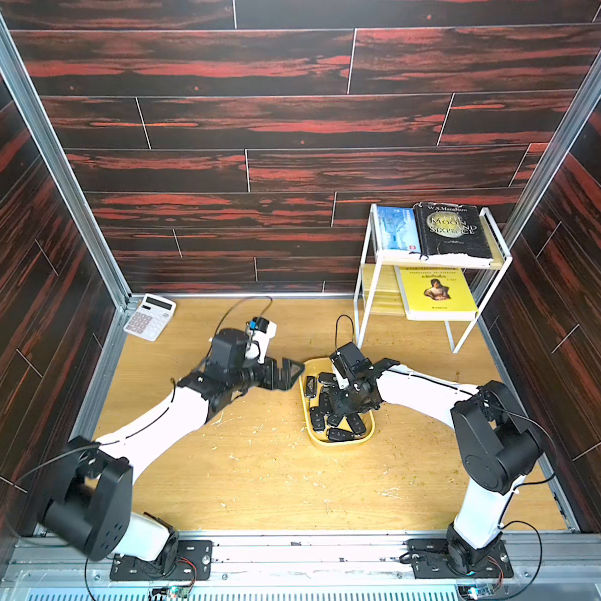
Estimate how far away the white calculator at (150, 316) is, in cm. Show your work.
Edges: (138, 337), (162, 296)
Real size ≈ 15.0 cm
Size in pixels = √((162 - 138)² + (337 - 296)²) = 48 px
Focal length ≈ 370 px
Distance from the camera = focal length × real size / size in pixels = 370 × 15.0 / 48 = 115.6 cm
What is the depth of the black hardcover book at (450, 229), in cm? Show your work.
Edges: (416, 230), (484, 228)
Real size ≈ 16.0 cm
Size in pixels = √((484 - 416)² + (230 - 228)²) = 68 px
Distance from the camera = focal length × real size / size in pixels = 370 × 16.0 / 68 = 87.1 cm
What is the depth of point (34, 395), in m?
0.835
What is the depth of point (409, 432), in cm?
93.6
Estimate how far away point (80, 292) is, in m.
1.038
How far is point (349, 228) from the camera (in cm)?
103.7
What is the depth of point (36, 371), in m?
0.842
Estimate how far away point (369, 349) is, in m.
1.097
